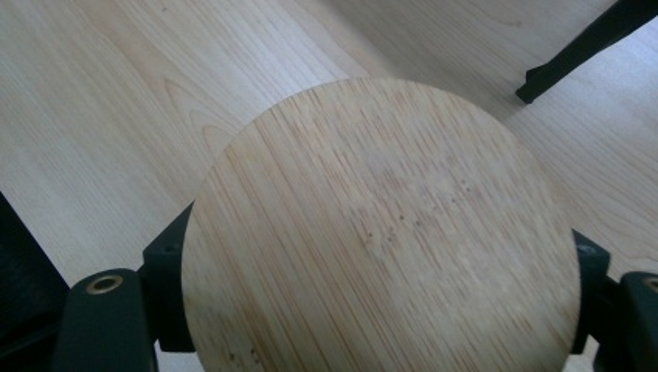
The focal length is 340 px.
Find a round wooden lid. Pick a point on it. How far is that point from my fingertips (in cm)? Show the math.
Where the fingertips would meet: at (355, 211), depth ~ 11.2 cm
Round wooden lid: at (380, 253), depth ~ 6.8 cm
Forward = object depth - fingertip depth = 6.8 - 11.2 = -4.4 cm
Right of the fingertips ~ 0.2 cm
Down from the fingertips ~ 0.5 cm
Straight-line distance = sqrt(forward**2 + right**2 + down**2) = sqrt((-4.4)**2 + 0.2**2 + 0.5**2) = 4.4 cm
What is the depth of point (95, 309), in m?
0.063
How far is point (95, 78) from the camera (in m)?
0.258
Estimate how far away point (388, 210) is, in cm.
6.9
